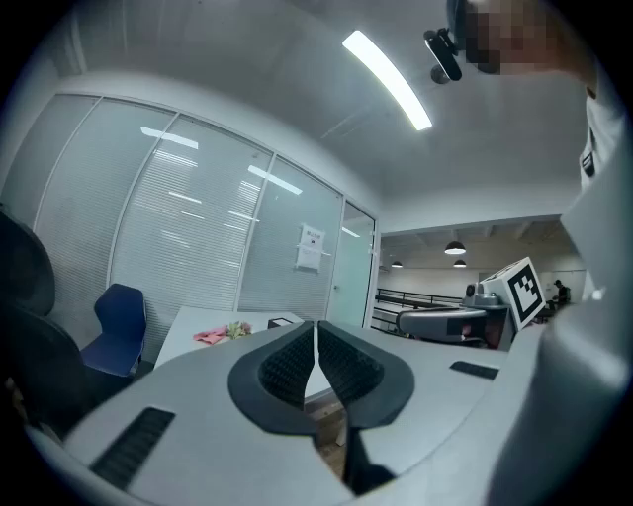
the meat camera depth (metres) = Can't see any meat
camera-nearest of pixel (195, 240) and pixel (371, 274) = pixel (195, 240)
pixel of the pink cloth = (209, 335)
